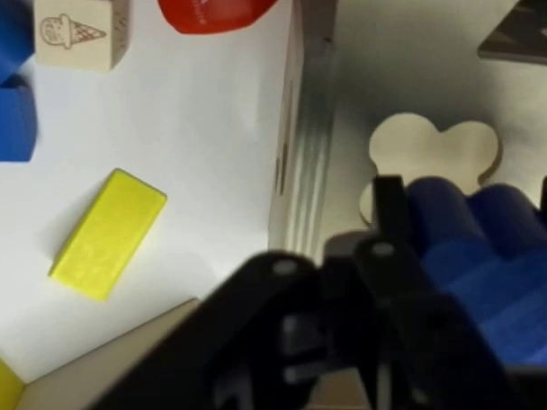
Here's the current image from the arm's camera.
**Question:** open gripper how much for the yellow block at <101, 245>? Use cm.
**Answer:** Probably around 2.9 centimetres.

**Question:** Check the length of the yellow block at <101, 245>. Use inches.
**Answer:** Estimated 2.3 inches.

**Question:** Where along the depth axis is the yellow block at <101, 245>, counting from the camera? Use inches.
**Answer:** 12.4 inches or so.

